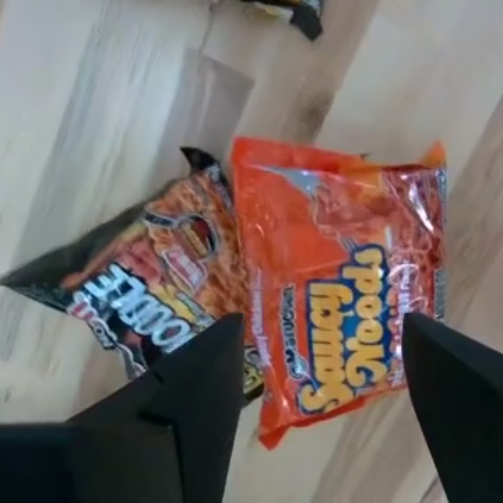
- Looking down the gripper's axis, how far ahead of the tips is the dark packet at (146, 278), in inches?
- 4.0 inches forward.
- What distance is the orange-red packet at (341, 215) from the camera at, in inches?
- Estimated at 8.6 inches.
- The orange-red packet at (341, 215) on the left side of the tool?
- No.
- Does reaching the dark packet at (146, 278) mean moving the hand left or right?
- Left, as far as I can tell.
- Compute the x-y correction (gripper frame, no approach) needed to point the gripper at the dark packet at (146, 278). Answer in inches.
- Shift 3.0 inches left and 1.1 inches down.
